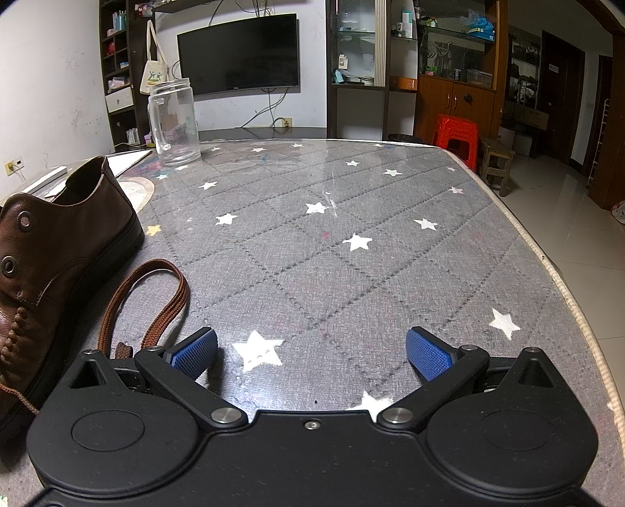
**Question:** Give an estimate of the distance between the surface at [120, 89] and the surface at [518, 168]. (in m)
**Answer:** 4.0 m

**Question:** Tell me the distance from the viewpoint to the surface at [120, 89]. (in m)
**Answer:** 1.7 m

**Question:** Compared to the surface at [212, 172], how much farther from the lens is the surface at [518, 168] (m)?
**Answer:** 2.2 m

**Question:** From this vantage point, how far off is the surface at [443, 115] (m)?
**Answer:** 1.8 m

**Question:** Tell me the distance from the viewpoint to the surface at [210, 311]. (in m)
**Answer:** 0.2 m

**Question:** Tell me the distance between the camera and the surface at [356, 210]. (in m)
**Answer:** 0.3 m

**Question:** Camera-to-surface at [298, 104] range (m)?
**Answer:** 2.1 m

